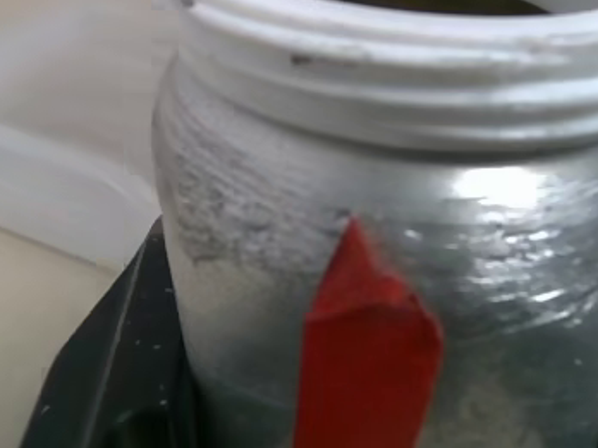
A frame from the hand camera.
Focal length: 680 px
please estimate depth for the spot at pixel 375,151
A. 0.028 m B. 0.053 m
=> B. 0.053 m
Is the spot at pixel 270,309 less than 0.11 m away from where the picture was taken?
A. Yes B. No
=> A. Yes
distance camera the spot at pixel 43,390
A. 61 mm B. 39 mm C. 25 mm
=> A. 61 mm
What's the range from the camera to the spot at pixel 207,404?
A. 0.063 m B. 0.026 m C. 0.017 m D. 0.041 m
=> A. 0.063 m
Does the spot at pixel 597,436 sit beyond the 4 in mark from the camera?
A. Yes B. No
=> B. No
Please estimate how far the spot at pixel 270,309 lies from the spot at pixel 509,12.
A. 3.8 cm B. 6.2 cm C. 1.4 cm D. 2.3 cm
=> A. 3.8 cm
